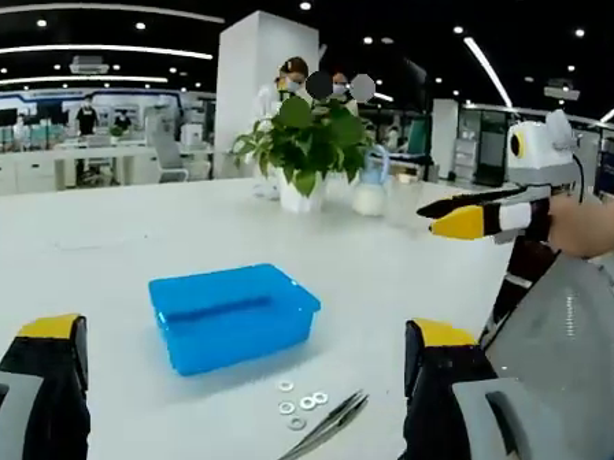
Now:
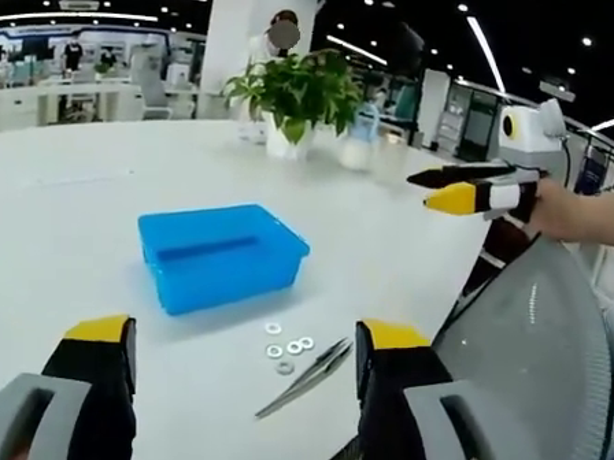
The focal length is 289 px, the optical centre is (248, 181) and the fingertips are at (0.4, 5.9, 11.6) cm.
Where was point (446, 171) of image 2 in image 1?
[456, 200]
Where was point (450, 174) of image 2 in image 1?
[461, 202]
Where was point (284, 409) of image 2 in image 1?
out of view
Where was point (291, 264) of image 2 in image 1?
[303, 320]
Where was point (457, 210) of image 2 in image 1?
[465, 234]
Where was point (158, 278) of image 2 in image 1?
[169, 341]
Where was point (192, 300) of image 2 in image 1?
[203, 361]
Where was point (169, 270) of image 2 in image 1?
[179, 332]
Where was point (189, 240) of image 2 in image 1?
[200, 302]
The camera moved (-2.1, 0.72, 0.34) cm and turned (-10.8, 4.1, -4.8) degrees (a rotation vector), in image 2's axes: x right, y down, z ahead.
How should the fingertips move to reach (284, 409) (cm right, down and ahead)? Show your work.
Same point in image 1: out of view, so can't triangulate
Estimated depth ≈ 17.3 cm
Right of the camera ≈ 2.8 cm
Down from the camera ≈ 17.9 cm
Offset = (right, down, depth) − fingertips = (2.8, 17.9, 17.3) − (0.4, 5.9, 11.6) = (2.4, 12.0, 5.7) cm
Would the fingertips close on that exact spot? no
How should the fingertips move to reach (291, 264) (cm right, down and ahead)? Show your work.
Same point in image 1: (303, 320)
Lens distortion: too large to triangulate
Estimated depth ≈ 30.6 cm
Right of the camera ≈ 4.7 cm
Down from the camera ≈ 9.2 cm
Offset = (right, down, depth) − fingertips = (4.7, 9.2, 30.6) − (0.4, 5.9, 11.6) = (4.3, 3.3, 19.0) cm
Would the fingertips close on that exact spot? no
